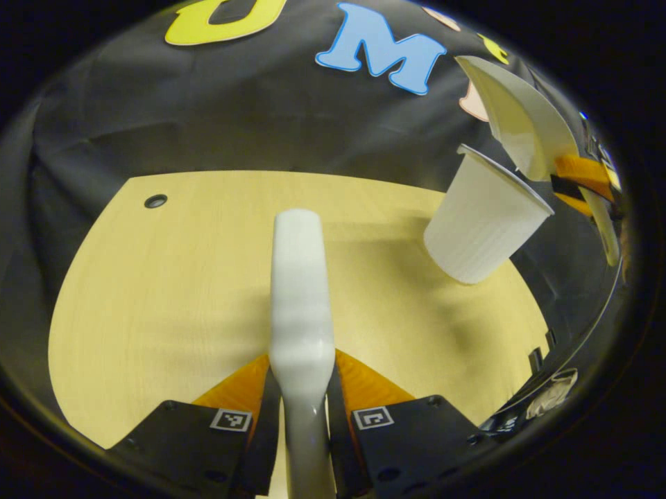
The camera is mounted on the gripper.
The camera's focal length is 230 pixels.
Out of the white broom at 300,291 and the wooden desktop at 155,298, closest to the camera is the white broom.
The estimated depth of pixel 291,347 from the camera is 10cm.
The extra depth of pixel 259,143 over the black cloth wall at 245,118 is 7cm.
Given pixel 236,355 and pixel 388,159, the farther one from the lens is pixel 388,159.
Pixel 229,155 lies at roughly 50cm from the camera.
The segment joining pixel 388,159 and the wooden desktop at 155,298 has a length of 72cm.
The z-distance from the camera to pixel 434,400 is 7cm.
